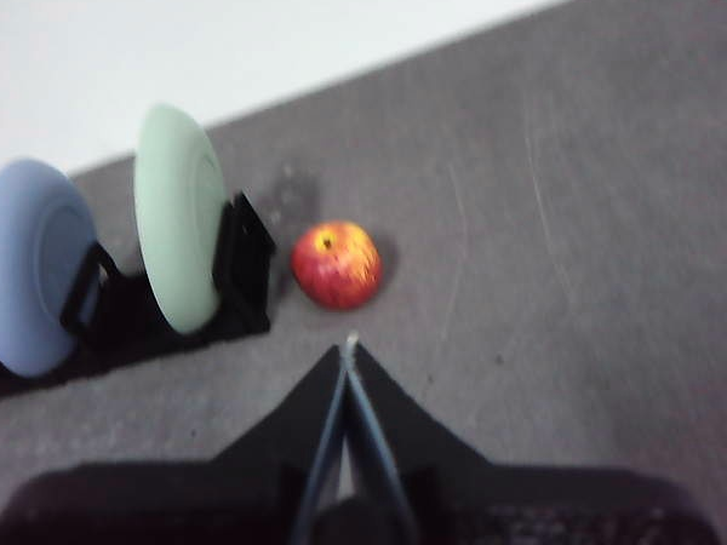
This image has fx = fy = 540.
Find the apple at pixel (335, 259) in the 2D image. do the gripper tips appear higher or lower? lower
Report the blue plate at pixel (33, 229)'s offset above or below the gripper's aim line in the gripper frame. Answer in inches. 3 in down
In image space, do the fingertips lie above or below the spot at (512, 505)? above
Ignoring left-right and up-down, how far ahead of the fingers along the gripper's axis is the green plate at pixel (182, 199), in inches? approx. 11 in
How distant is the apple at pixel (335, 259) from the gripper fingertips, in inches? approx. 12 in
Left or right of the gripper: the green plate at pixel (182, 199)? left
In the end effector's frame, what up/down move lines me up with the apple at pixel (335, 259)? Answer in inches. 4 in down
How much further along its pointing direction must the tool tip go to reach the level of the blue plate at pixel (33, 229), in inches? approx. 12 in
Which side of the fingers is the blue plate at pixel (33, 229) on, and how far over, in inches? 10 in left
